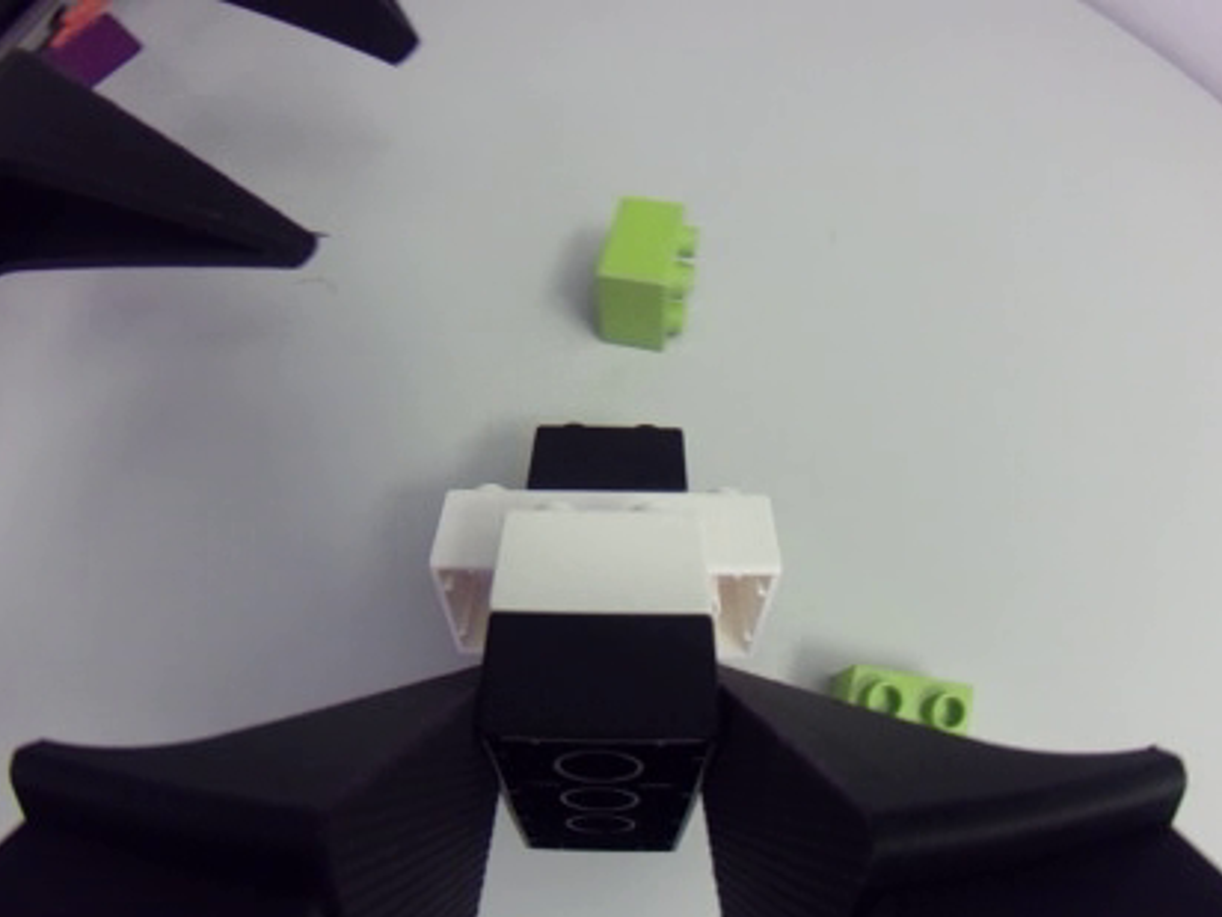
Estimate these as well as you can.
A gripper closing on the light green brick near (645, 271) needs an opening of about 0.025 metres.
